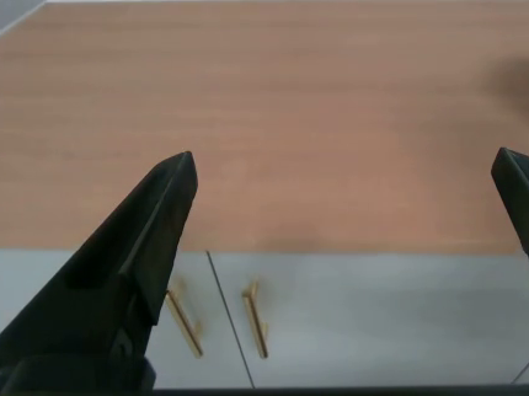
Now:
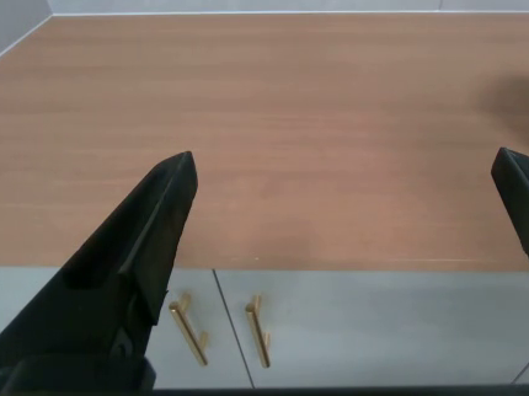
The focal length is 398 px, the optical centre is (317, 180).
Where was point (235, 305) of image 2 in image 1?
[231, 290]
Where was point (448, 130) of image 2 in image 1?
[452, 113]
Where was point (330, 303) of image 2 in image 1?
[330, 289]
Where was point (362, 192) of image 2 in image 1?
[363, 174]
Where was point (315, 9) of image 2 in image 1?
out of view
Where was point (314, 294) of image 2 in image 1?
[313, 280]
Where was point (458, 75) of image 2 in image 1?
[462, 59]
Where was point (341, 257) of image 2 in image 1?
[342, 240]
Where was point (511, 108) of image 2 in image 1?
[517, 92]
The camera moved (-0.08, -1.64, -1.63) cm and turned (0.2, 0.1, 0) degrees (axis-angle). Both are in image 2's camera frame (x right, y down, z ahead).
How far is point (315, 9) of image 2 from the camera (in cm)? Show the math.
In image 1: out of view, so can't triangulate
Depth ≈ 77.9 cm
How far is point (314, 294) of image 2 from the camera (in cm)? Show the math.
In image 1: (313, 280)
Lens distortion: small
Without the rotation = (313, 280) rotated by (-0.2, -0.1, 0) degrees = (312, 281)
Shift in y = 281 - 294 = -13 px
Pixels from centre = 281 - 180 = 101 px
Depth = (focal length × move down - pixels from centre × move ahead) / shift = (398 × (-1.64) - 101 × (-1.63)) / (-13) = (-652.72 - (-164.63)) / (-13) = -488.09 / (-13) = 37.5 cm
